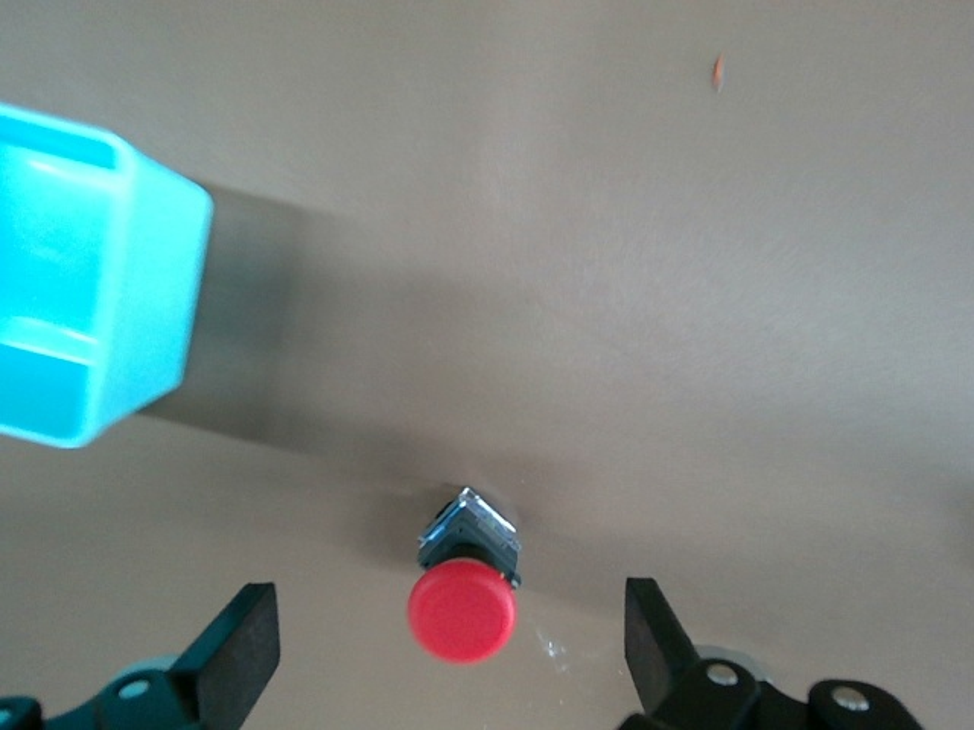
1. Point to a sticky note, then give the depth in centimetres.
sticky note not found
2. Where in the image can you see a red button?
(461, 610)
